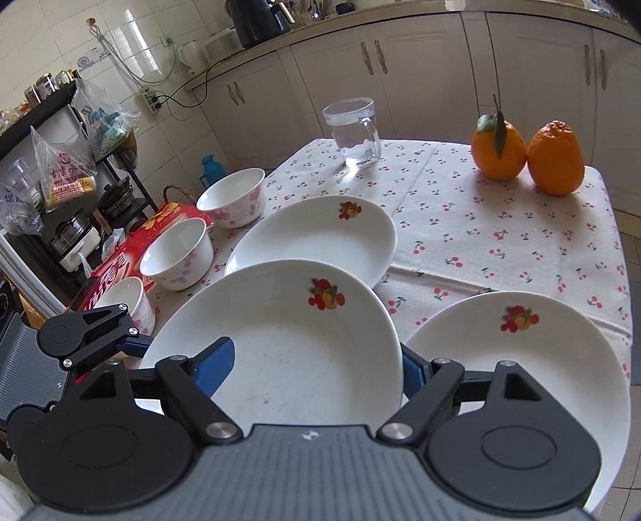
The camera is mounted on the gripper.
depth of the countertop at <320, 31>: 0.9 meters
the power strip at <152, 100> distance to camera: 1.3 meters
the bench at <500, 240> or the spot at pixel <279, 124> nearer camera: the bench at <500, 240>
